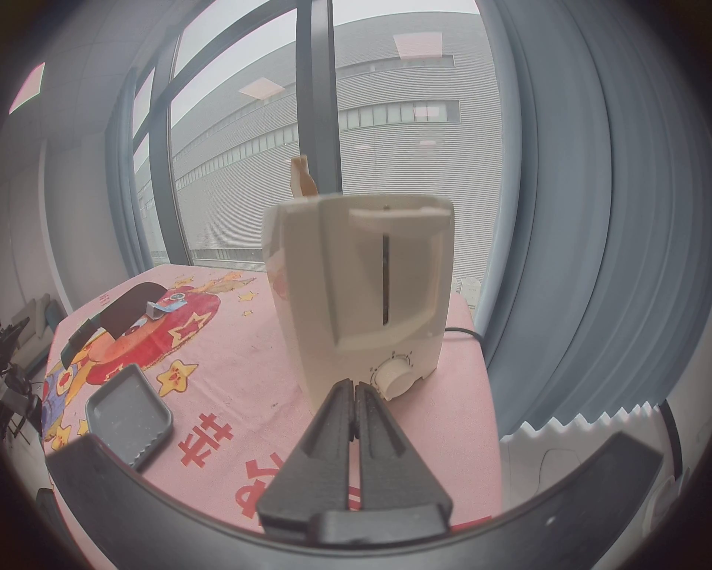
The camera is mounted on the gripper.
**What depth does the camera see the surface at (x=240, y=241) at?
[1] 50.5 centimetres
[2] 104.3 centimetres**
[2] 104.3 centimetres

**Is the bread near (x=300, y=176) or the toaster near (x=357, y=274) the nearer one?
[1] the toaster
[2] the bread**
[1] the toaster

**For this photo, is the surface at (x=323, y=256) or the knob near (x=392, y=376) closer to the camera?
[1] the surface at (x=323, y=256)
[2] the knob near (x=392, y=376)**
[1] the surface at (x=323, y=256)

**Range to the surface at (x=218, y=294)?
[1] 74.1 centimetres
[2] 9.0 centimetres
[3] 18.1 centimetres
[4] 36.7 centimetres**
[4] 36.7 centimetres

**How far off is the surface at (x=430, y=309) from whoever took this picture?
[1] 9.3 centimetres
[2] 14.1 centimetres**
[2] 14.1 centimetres

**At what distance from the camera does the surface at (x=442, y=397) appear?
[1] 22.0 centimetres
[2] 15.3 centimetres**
[2] 15.3 centimetres

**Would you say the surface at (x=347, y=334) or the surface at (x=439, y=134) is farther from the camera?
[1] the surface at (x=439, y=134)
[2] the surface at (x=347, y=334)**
[1] the surface at (x=439, y=134)

